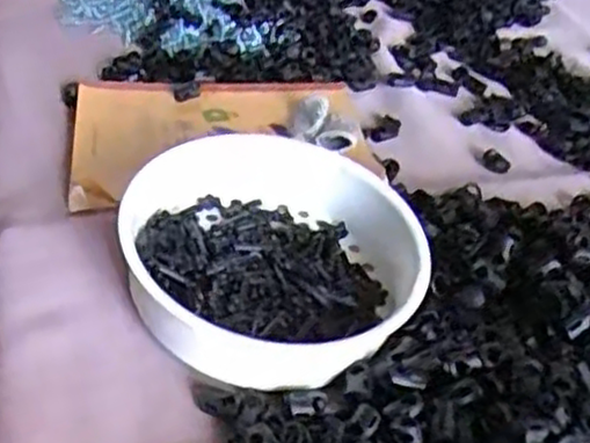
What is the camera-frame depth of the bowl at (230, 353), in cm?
44.7
